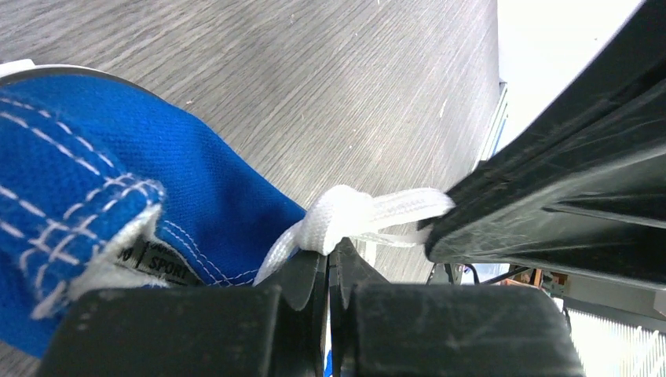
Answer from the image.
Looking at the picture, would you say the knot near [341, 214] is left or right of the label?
right
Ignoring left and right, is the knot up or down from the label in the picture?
up
